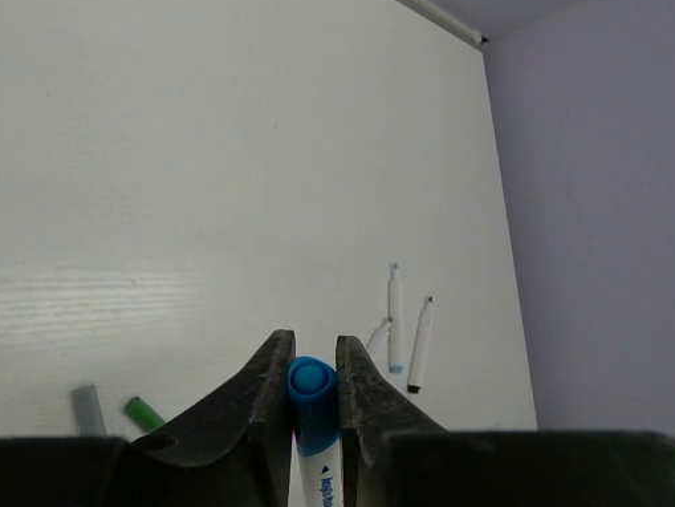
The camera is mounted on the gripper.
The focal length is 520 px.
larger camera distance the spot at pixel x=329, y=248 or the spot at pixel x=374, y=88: spot at pixel x=374, y=88
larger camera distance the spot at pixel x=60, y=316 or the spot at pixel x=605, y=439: spot at pixel x=60, y=316
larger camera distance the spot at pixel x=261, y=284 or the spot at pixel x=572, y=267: spot at pixel x=572, y=267
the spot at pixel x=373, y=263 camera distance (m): 0.516
